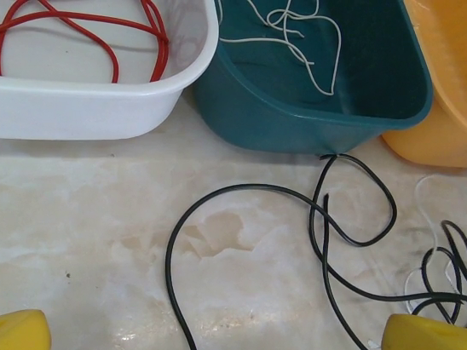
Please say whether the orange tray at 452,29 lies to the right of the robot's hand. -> Yes
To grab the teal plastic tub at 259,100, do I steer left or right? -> Right
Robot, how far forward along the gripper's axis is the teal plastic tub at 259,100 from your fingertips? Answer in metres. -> 0.106 metres
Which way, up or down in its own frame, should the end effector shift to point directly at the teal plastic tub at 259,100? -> Up
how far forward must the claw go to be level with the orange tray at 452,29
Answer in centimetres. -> 34.3 centimetres
